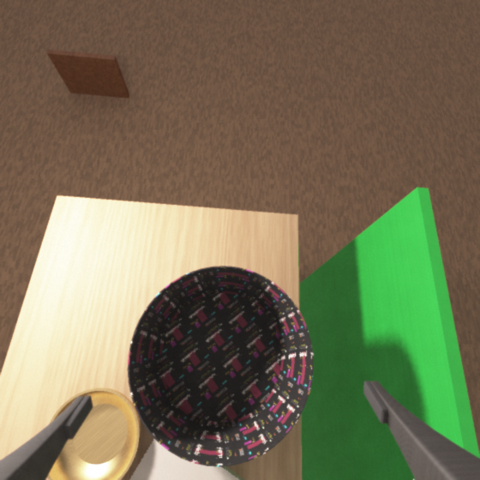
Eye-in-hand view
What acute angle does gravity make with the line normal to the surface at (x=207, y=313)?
0 degrees.
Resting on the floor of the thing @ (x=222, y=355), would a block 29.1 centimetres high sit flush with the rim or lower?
No.
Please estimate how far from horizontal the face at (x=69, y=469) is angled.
44 degrees.
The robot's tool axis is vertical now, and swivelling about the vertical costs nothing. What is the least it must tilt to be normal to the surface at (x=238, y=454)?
88 degrees.
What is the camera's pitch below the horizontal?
69 degrees.
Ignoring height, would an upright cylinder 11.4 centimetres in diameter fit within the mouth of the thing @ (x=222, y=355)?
Yes.
